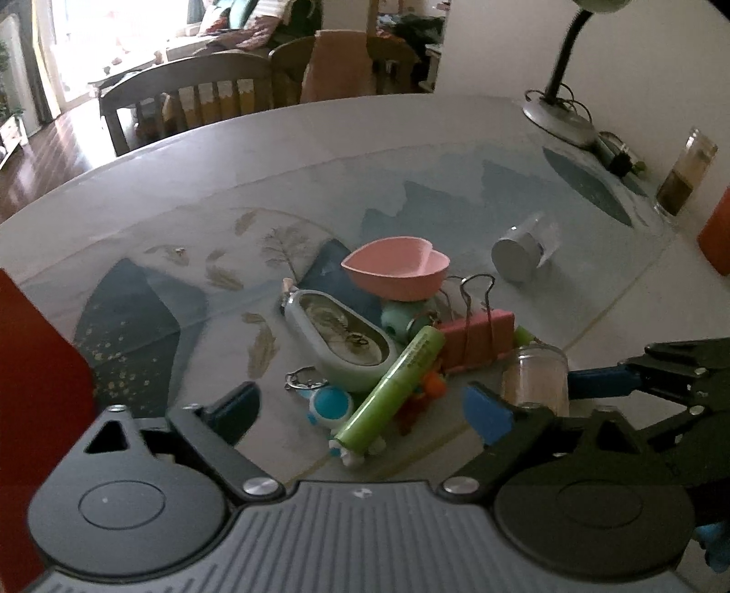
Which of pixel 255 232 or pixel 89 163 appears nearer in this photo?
pixel 255 232

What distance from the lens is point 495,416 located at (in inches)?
4.29

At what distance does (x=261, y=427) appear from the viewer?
0.18 metres

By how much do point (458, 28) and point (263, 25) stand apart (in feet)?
3.66

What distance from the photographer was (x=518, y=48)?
698 millimetres

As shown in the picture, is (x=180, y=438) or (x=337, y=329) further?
(x=337, y=329)

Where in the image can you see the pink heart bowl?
(397, 267)

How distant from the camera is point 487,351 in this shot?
20.9 cm

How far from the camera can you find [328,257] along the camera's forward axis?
26.7cm

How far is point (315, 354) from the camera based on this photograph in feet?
0.62

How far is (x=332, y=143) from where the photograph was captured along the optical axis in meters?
0.38

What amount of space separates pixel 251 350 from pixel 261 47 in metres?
1.76

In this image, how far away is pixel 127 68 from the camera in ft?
5.85

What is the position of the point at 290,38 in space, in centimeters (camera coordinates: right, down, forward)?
(-36.5, -135.7, 131.4)

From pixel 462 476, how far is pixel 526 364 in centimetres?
14.8

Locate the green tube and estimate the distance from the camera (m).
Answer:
(393, 388), 0.170 m

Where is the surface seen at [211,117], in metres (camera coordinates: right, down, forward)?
(-0.718, -0.895, 1.329)

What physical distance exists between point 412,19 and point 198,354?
142.54 inches

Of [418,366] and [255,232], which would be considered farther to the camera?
[255,232]
